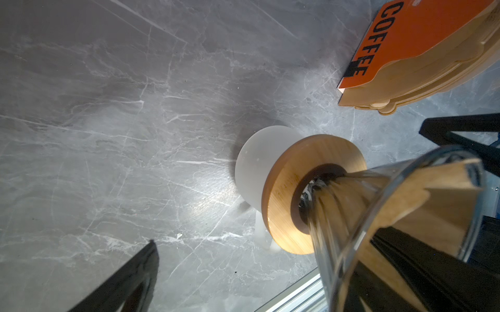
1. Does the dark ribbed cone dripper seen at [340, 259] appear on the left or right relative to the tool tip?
Right.
